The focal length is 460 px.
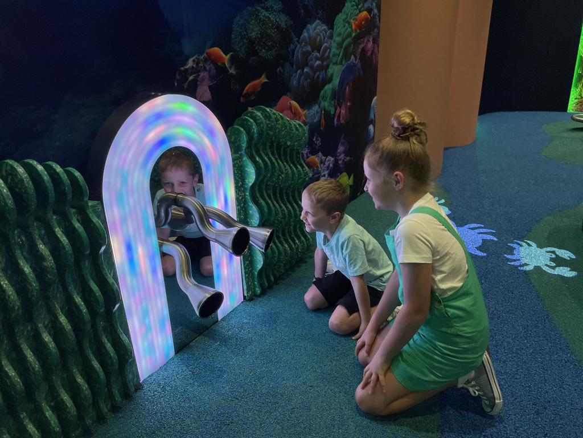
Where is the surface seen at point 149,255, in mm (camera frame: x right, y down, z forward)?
(-478, 122, 1558)

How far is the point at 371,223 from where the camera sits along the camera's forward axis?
3.06 meters

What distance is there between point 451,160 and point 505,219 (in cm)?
167

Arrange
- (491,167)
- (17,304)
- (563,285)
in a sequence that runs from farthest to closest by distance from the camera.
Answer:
(491,167)
(563,285)
(17,304)

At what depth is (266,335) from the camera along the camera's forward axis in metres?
1.91

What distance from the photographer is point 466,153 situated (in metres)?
4.89

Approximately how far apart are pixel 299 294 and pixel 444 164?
285 centimetres

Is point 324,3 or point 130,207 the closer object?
point 130,207

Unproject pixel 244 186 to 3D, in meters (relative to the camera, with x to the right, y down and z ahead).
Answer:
(-0.21, -0.14, 2.04)

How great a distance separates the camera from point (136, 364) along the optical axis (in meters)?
1.62

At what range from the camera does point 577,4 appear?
266 inches

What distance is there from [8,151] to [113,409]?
88 cm

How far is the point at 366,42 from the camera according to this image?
3320mm

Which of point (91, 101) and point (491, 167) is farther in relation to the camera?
point (491, 167)

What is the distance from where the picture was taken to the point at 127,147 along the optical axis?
1.41 m

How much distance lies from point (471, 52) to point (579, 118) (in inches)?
62.3

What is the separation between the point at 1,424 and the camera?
118 cm

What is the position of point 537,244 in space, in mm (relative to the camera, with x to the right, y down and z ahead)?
(1427, 150, 2689)

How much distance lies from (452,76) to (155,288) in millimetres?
4312

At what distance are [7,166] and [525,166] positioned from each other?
429 cm

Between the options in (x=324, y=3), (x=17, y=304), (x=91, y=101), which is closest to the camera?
(x=17, y=304)

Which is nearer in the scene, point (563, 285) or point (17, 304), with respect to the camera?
point (17, 304)

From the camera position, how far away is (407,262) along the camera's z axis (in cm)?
132
